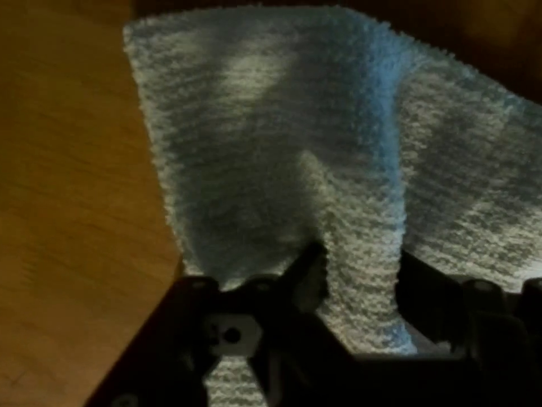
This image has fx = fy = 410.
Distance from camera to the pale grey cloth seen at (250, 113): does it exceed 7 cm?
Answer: yes
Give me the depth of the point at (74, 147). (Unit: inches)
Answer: Roughly 6.0 in from the viewpoint.
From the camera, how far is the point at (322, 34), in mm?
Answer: Estimated at 126 mm.
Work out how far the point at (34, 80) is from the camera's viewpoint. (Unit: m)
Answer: 0.145 m.
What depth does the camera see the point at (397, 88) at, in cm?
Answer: Close to 13.7 cm.
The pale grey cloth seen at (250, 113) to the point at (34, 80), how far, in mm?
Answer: Roughly 77 mm.
